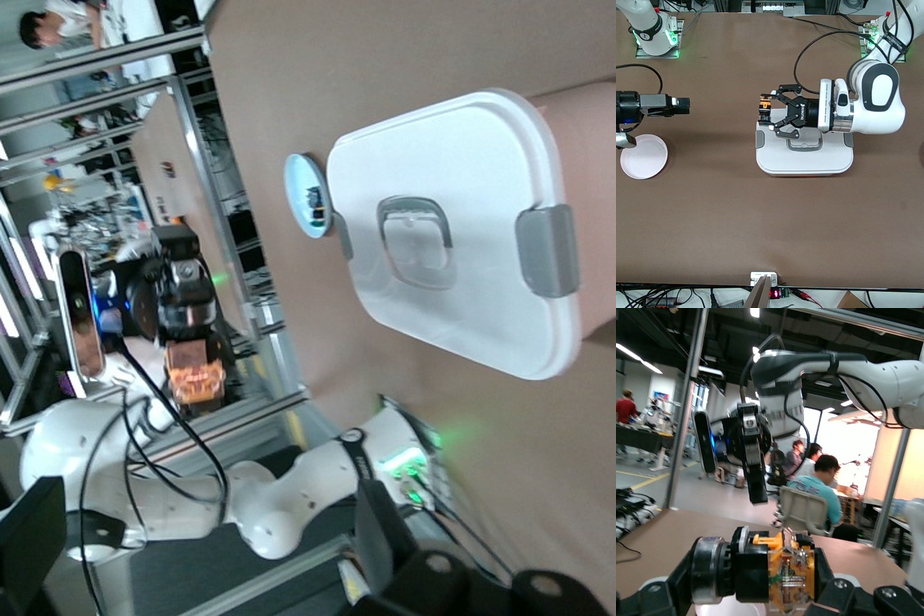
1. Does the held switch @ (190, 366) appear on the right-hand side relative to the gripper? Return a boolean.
False
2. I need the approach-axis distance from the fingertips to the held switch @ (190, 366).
7.5 inches
